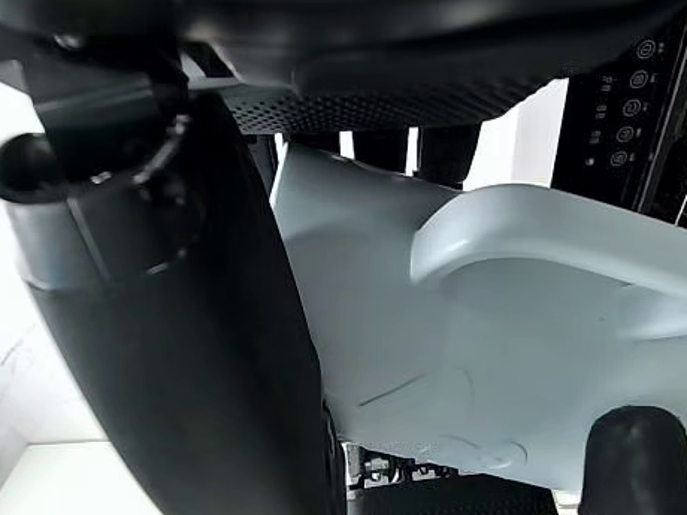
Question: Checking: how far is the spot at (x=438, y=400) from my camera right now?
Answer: The camera is 9.9 centimetres from the spot at (x=438, y=400).

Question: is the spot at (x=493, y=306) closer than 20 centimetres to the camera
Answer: Yes.

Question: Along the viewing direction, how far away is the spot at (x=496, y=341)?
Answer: 9.6 centimetres or so.

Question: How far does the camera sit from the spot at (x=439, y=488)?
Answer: Looks like 16.3 centimetres.

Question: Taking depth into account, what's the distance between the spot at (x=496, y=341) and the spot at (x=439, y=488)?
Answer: 9.5 centimetres or so.

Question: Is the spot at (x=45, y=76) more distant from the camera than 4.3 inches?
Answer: No.

